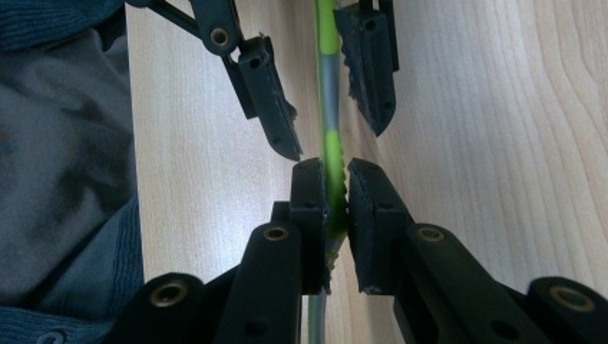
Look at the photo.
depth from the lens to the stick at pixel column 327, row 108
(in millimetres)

96 millimetres

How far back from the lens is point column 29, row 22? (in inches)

8.2 inches

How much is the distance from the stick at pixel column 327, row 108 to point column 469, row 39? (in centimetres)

12.4 centimetres

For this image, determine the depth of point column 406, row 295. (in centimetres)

7.1 centimetres

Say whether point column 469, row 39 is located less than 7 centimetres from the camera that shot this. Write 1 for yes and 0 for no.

0

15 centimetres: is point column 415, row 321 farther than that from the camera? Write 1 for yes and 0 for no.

0

